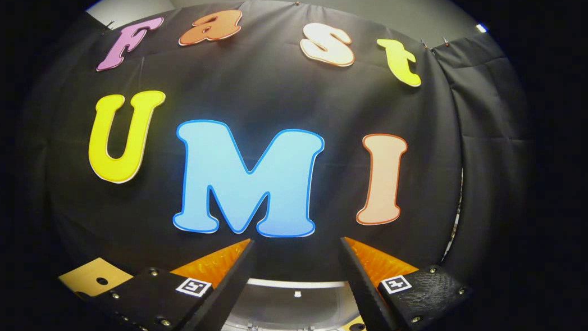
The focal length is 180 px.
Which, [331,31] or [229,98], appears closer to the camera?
[229,98]

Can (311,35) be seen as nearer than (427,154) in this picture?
Yes

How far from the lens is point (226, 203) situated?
14.35 inches

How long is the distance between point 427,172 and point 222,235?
63.8 centimetres

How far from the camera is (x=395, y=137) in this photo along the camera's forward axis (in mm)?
450

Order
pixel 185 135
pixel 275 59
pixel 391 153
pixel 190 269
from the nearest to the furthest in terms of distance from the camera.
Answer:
pixel 190 269 < pixel 185 135 < pixel 275 59 < pixel 391 153

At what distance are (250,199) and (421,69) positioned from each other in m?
0.824

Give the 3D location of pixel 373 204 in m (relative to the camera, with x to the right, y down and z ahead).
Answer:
(0.214, 0.119, 0.437)

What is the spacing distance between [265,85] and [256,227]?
37.7 cm

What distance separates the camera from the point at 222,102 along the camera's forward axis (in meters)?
0.367

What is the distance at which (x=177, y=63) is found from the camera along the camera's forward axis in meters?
0.333

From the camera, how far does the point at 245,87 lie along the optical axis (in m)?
0.377

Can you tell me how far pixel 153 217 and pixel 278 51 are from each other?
1.962ft

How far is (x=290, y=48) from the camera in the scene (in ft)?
1.311

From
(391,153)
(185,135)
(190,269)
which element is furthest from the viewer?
(391,153)

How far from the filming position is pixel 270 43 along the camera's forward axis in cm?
38.9

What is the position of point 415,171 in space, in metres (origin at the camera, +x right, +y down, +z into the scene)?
(0.381, 0.021, 0.464)

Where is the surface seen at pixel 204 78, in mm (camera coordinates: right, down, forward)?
(-227, -243, 355)

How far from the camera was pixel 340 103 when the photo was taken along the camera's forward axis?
42.1 centimetres

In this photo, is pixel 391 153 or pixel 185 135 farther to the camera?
pixel 391 153

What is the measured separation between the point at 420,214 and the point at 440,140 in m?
0.309

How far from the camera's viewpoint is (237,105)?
1.227ft

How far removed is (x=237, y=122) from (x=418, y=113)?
562mm
